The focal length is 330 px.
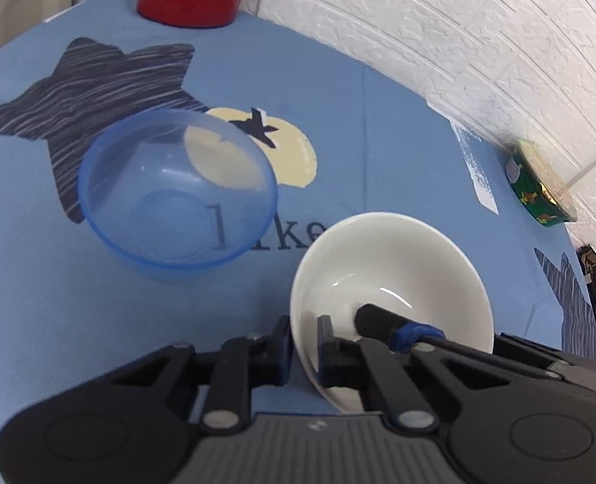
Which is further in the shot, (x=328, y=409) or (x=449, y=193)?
(x=449, y=193)

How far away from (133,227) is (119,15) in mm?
305

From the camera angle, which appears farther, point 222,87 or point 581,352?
point 581,352

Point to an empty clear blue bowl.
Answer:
[175, 191]

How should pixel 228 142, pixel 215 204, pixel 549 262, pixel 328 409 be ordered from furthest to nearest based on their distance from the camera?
pixel 549 262, pixel 215 204, pixel 228 142, pixel 328 409

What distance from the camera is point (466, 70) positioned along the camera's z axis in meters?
0.405

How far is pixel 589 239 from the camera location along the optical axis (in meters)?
0.597

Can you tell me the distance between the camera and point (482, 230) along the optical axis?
31.9 cm

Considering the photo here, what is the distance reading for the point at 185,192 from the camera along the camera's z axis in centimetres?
19.9

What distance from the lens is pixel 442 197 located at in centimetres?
31.6

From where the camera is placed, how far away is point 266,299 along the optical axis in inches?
7.24

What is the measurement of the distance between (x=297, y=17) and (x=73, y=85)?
32.4cm

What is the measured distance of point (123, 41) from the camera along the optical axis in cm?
25.9

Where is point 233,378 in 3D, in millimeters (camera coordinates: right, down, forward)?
(-16, 34, 78)

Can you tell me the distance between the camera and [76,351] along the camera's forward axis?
12.7 centimetres

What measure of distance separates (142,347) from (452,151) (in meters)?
0.407

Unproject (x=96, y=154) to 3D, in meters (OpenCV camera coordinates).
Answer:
(-0.100, -0.042, 0.138)

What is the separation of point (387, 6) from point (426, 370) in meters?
0.460
